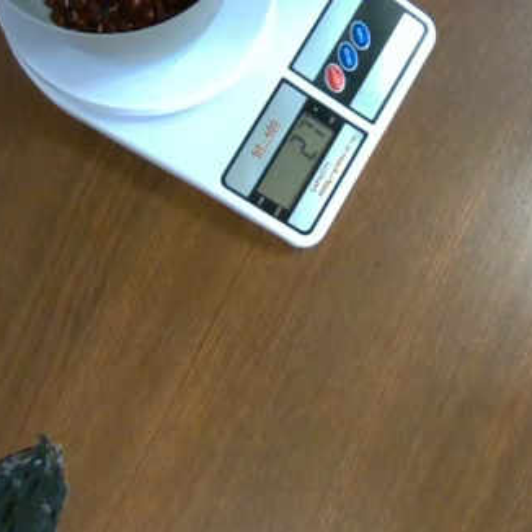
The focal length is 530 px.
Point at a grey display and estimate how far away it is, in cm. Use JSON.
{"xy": [309, 139], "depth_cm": 28.8}
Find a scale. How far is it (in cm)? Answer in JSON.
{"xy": [250, 95], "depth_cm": 28.2}
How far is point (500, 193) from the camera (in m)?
0.31
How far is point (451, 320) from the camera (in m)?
0.31
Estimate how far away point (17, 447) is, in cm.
28.3
